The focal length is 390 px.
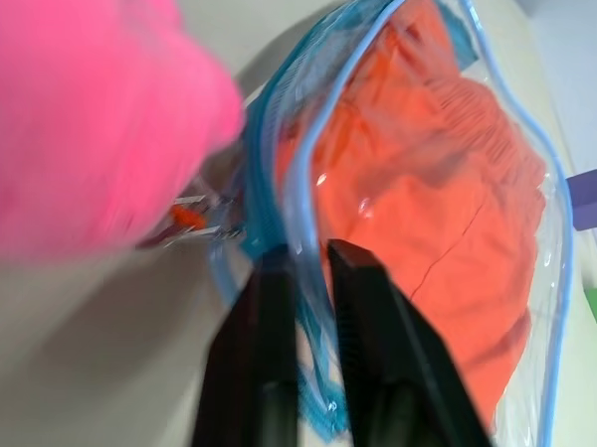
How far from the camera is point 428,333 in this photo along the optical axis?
0.07m

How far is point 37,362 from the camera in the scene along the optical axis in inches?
3.71

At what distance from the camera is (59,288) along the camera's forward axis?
0.333ft

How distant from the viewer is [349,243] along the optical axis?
0.09m

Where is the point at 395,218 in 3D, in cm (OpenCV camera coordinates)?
(3.3, -0.2, 13.6)

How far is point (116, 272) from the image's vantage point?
0.365ft

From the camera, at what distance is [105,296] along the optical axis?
10.8 centimetres

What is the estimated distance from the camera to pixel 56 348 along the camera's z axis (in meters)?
0.10

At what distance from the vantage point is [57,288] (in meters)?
0.10

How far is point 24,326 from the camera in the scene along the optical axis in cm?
9.4
